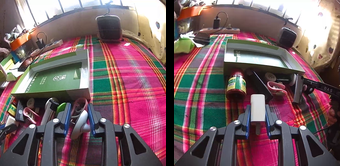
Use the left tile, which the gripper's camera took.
What's the camera's distance to the black speaker at (109, 30)?
A. 22 in
B. 5 in
C. 11 in
D. 3 in
-> C
Please give distance of the grey-white panda toy at (80, 123) from the black speaker at (109, 30).
A. 7 in
B. 14 in
-> B
Between the open green box at (53, 93) and the surface at (58, 64), which is further from where the shot was taken?
A. the surface at (58, 64)
B. the open green box at (53, 93)
-> A
is the surface at (102, 26) more distant from the lens than the grey-white panda toy at (80, 123)
A. Yes
B. No
-> A
